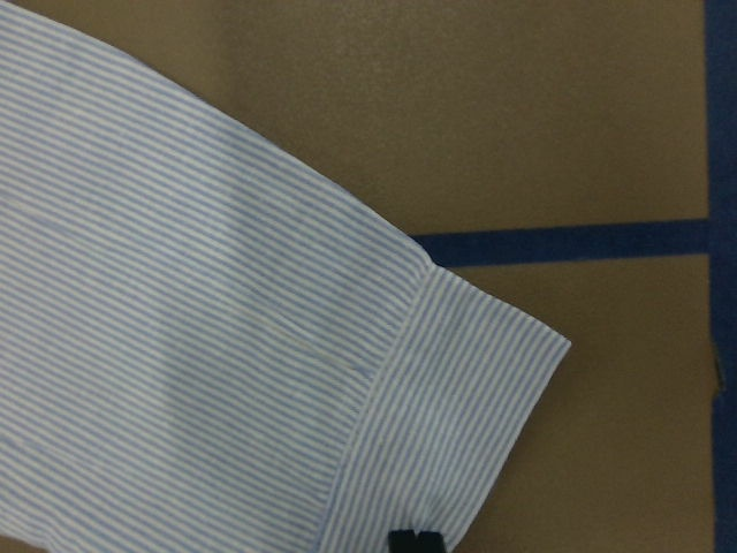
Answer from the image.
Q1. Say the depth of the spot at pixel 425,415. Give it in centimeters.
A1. 15.1

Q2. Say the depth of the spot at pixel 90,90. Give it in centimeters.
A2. 15.3

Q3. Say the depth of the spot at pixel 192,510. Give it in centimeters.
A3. 15.3

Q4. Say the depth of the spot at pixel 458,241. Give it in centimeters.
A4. 15.2

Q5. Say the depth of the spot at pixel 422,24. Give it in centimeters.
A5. 15.1

